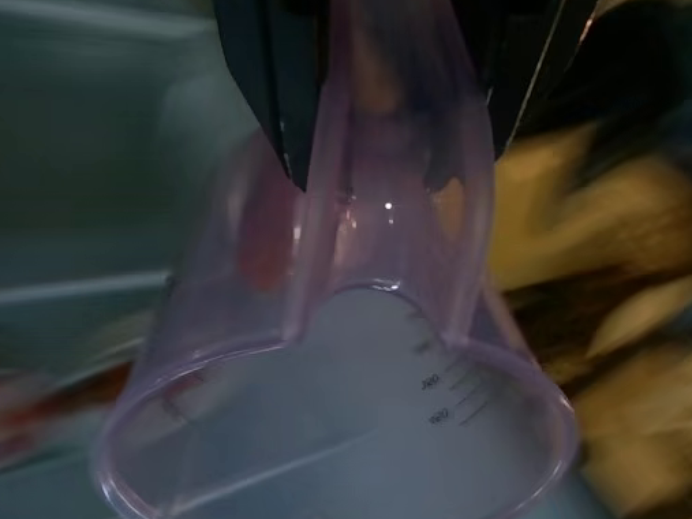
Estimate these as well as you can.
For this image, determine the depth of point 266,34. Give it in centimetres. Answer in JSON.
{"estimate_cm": 6.7}
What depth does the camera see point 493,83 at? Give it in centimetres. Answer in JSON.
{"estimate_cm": 7.3}
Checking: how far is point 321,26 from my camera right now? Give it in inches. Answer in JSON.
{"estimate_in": 2.6}
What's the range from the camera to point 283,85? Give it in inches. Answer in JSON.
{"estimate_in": 2.8}
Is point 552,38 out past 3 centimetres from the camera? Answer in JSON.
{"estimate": true}
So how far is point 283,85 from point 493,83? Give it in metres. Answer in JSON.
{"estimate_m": 0.029}
